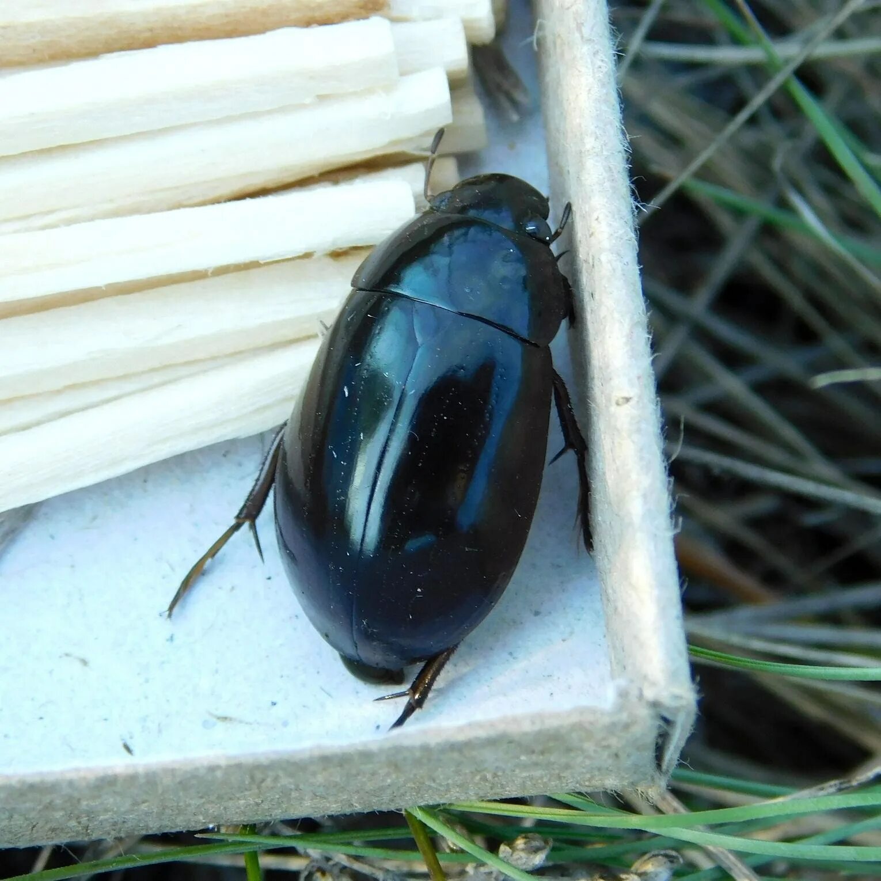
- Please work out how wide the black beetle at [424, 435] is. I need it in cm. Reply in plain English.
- The width of the black beetle at [424, 435] is 0.9 centimetres.
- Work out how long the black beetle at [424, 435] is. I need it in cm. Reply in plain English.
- The span of the black beetle at [424, 435] along its longest direction is 1.6 centimetres.
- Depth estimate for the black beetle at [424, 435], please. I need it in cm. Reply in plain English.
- The estimated depth of the black beetle at [424, 435] from the camera is 4.3 centimetres.
